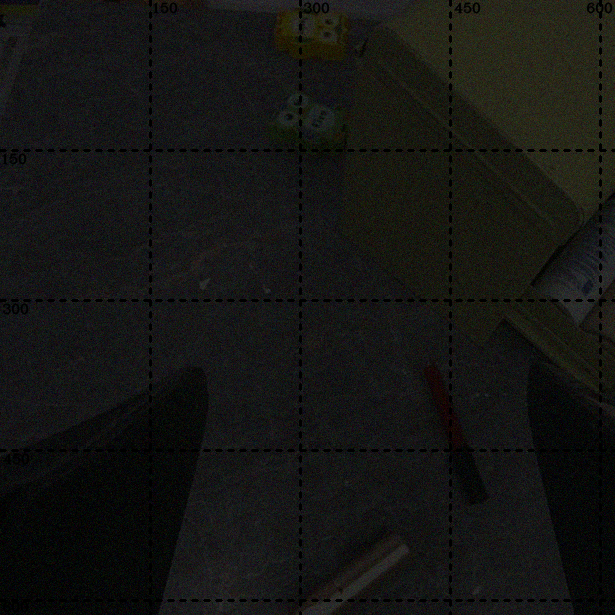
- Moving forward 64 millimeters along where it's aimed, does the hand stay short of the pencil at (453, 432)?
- Yes.
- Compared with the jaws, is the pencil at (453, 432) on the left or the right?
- Right.
